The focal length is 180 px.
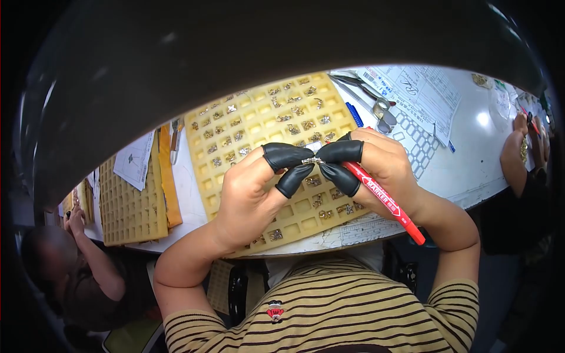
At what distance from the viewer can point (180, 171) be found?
28.5 cm

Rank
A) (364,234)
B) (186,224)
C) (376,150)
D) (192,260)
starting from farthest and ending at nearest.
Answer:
(186,224)
(364,234)
(192,260)
(376,150)

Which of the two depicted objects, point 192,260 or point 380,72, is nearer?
point 192,260

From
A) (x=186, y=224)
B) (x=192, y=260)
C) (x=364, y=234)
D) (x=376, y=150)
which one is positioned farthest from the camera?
(x=186, y=224)

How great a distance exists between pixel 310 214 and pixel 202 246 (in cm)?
14.4

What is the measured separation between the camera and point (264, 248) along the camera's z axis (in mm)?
244

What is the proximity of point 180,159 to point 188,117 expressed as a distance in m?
0.077

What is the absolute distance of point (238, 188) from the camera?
0.145 metres

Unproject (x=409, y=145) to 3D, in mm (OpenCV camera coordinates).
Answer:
(201, -51, 239)

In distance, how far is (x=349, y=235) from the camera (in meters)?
0.241

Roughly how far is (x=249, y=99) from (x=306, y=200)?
0.182 metres

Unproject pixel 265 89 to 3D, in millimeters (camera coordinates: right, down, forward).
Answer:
(-33, -141, 267)

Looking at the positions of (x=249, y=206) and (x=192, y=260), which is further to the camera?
(x=192, y=260)

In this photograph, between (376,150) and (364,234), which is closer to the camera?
(376,150)

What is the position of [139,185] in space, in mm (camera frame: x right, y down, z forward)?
(-259, 14, 245)

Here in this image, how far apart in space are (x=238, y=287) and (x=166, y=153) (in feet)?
1.298

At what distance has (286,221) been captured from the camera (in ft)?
0.795

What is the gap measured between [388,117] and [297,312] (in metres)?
0.292

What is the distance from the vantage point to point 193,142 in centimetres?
27.4

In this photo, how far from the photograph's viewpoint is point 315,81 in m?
0.265

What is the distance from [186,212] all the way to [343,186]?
26.0 cm

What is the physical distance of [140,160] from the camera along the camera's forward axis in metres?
0.251

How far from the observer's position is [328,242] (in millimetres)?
244
